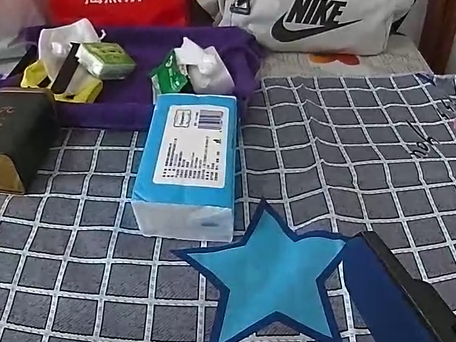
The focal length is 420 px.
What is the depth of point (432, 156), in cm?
43.4
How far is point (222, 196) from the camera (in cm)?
36.1
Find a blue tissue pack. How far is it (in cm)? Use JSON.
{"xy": [183, 194], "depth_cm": 36.4}
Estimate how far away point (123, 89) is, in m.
0.587
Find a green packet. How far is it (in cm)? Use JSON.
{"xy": [167, 76], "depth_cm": 55.4}
